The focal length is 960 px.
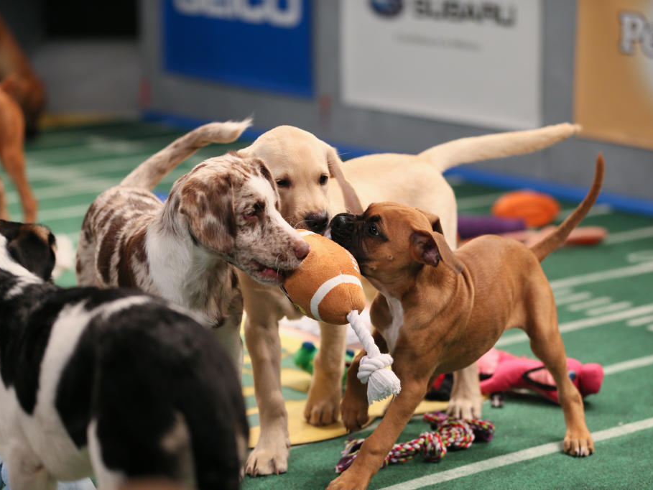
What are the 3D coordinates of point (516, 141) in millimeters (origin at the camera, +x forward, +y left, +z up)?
(5219, -1036, 565)

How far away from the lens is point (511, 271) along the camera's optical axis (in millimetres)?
4316

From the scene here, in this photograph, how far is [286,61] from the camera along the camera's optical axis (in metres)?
12.8

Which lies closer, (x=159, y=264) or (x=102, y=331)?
(x=102, y=331)

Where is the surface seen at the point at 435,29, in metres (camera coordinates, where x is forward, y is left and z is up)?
(10.93, -1.24, 2.46)

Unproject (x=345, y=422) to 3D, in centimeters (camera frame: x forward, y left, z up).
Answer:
(426, -8, -79)

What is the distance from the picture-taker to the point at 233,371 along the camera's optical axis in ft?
8.77

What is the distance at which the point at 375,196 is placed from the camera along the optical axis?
4735 mm

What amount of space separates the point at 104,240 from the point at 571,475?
7.56ft

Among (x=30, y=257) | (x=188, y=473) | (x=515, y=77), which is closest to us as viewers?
(x=188, y=473)

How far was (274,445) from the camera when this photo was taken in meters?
4.37

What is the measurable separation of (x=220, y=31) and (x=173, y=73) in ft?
4.39

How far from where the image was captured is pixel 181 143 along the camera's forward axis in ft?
15.6

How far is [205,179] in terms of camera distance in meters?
3.53

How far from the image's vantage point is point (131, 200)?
4465mm

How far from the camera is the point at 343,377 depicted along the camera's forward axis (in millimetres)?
5157

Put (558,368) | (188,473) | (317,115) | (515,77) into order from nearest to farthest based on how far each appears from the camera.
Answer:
(188,473) < (558,368) < (515,77) < (317,115)

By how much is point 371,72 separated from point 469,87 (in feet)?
4.97

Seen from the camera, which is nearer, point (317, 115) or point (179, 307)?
point (179, 307)

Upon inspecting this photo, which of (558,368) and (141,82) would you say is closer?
(558,368)

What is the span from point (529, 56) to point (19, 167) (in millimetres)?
5273

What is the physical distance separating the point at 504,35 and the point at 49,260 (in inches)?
303

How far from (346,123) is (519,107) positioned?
8.79 feet
